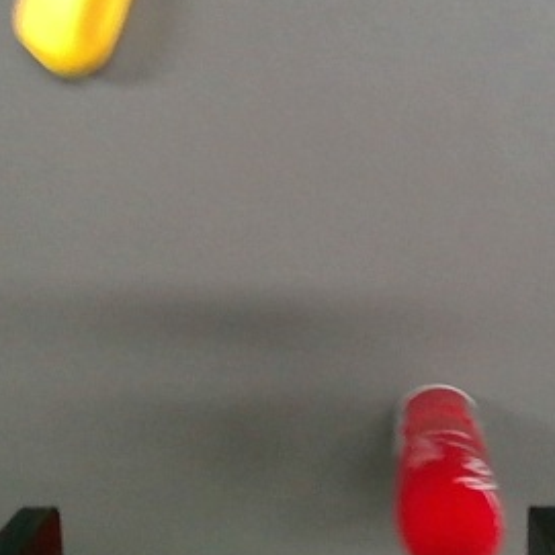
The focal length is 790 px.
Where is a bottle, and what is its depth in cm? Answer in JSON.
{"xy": [451, 515], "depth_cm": 34.5}
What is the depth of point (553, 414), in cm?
48.3
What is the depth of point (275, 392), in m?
0.486
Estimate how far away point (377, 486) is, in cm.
49.9
